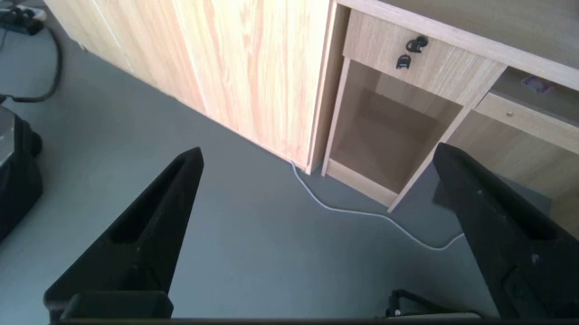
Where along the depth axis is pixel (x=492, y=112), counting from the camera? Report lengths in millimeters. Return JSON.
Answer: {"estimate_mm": 594}
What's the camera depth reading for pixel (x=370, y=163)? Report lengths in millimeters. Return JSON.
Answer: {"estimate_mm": 1074}
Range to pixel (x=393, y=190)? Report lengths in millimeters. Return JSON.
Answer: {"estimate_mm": 1023}
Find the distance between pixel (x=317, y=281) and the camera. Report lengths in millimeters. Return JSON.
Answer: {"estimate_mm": 1004}
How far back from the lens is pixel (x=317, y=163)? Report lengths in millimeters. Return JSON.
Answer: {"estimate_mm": 1175}
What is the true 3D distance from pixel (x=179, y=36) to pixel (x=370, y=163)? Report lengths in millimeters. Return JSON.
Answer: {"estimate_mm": 759}
